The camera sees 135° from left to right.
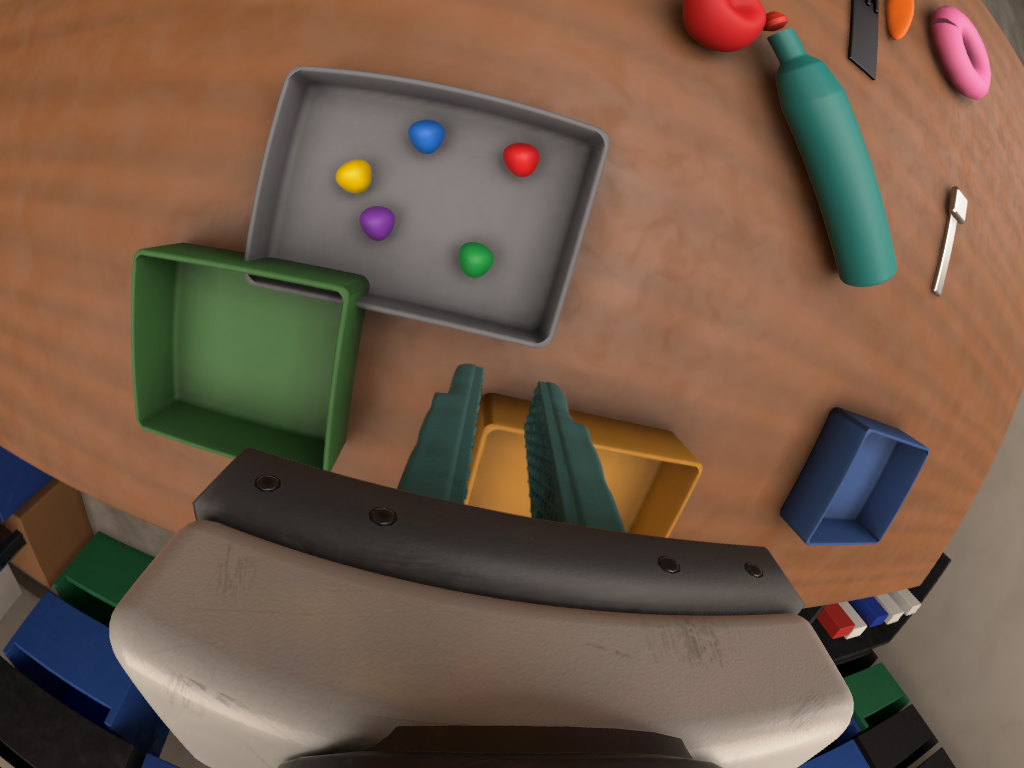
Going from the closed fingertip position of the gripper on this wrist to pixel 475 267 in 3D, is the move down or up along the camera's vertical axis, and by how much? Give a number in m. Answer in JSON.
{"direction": "up", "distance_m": 0.076}

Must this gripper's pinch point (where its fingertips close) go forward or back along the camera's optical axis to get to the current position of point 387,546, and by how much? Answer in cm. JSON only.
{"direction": "back", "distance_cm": 12.6}

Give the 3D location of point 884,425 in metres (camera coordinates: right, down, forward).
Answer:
(0.401, 0.045, 0.346)

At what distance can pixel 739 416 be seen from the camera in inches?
13.25

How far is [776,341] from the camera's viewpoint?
12.42 inches

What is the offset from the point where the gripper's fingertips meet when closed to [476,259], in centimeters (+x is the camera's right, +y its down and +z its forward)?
(-1.8, -8.0, 6.5)

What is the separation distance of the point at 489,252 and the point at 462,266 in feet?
0.061

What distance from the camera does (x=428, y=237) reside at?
26.2 centimetres

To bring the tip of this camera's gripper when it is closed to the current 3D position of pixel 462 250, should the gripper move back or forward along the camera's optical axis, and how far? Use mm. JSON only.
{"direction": "forward", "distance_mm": 67}

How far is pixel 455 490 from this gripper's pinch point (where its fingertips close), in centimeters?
9.2

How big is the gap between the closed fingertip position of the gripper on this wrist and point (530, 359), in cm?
12.0

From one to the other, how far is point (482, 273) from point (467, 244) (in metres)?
0.020

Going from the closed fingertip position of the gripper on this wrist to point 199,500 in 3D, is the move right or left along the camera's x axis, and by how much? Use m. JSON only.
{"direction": "left", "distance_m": 0.045}

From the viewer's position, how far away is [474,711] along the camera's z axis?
0.037 m

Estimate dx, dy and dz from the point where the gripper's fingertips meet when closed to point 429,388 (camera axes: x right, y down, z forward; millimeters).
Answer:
(-55, -3, 117)

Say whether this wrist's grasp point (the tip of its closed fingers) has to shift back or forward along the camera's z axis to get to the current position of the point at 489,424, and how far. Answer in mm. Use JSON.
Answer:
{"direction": "forward", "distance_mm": 72}

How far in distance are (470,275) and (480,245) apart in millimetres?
19

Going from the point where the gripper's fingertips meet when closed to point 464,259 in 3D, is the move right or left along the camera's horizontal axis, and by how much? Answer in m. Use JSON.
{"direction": "left", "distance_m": 0.025}

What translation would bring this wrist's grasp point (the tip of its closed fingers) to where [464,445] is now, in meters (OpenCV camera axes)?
(-0.010, 0.010, -0.069)

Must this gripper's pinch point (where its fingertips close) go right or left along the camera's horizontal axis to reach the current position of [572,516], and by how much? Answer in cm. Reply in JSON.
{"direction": "right", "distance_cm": 1.7}
